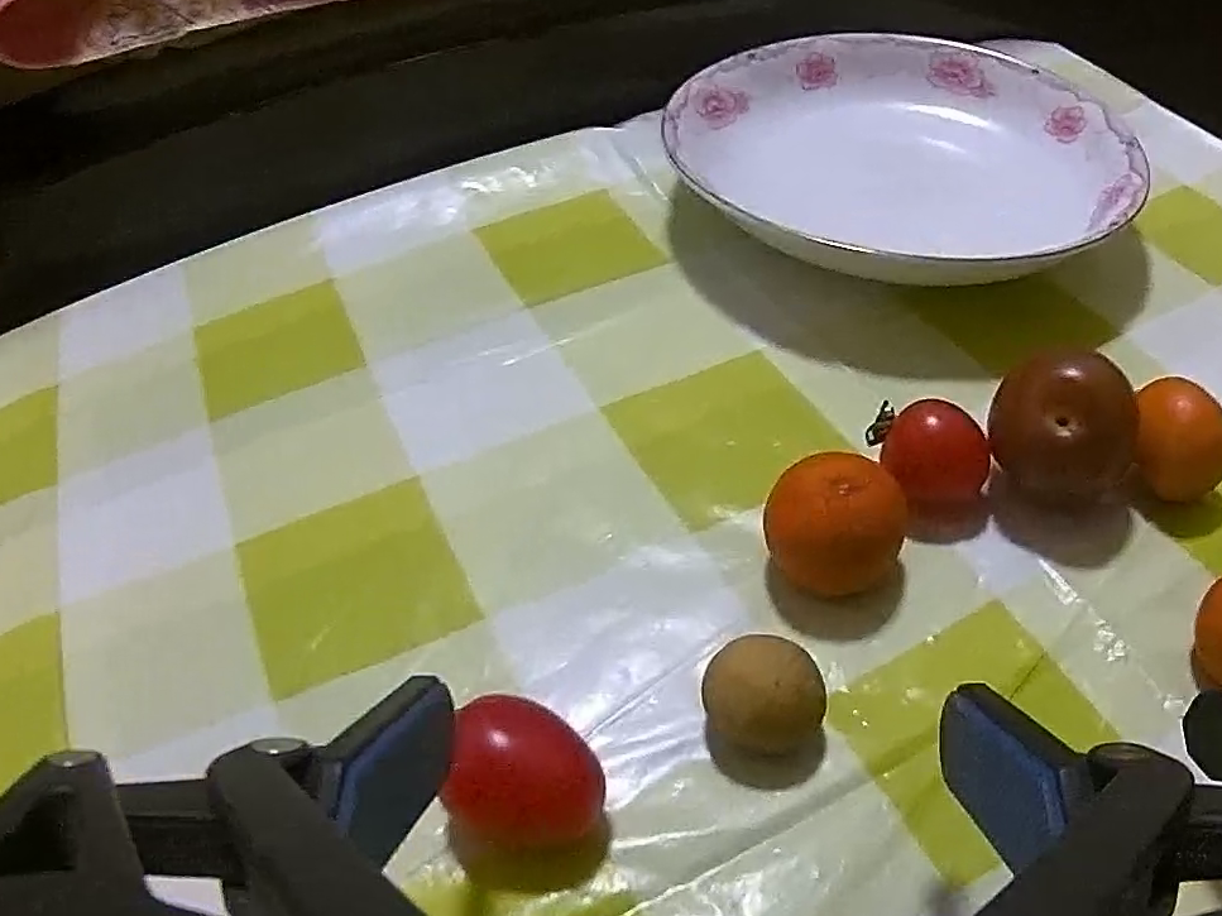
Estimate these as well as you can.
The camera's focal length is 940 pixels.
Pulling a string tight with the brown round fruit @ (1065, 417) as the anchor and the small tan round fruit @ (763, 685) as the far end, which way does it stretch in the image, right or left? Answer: Left
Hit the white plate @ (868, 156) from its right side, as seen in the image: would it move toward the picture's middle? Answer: Yes
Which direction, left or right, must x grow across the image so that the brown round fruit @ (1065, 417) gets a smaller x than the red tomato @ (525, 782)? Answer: Left
